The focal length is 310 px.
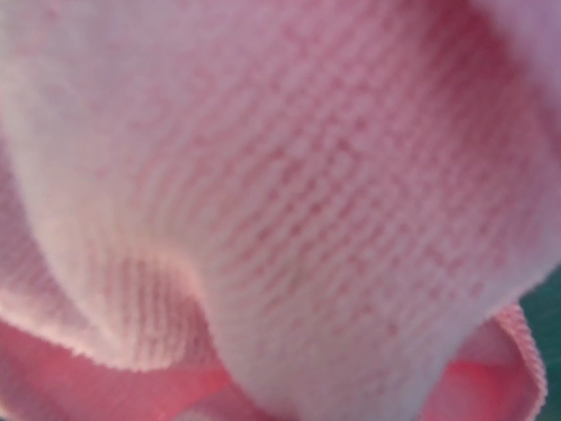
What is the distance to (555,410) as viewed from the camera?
0.112m

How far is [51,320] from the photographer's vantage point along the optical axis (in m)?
0.064

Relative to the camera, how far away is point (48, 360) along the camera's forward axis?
70mm

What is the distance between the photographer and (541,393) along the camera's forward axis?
0.239 ft

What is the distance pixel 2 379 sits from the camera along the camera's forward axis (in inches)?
2.59

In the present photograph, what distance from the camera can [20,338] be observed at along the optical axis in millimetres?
69
